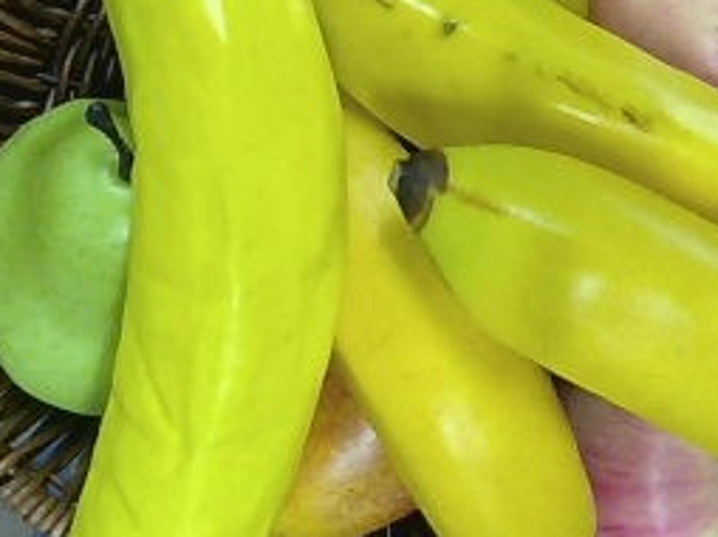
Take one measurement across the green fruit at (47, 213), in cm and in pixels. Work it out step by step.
Real span: about 6.7 cm
Edges: (32, 393), (56, 108)
Apparent span = sqrt((56 - 32)^2 + (393 - 108)^2) = 286 px
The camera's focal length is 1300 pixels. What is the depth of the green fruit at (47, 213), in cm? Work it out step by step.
Distance from the camera = focal length * real span / apparent span = 1300 * 6.7 / 286 = 30.5 cm
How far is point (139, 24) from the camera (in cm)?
24.7
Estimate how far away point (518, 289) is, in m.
0.24
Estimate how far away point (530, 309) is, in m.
0.24
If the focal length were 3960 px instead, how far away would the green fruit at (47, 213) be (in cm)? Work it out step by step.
Distance from the camera = focal length * real span / apparent span = 3960 * 6.7 / 286 = 92.8 cm
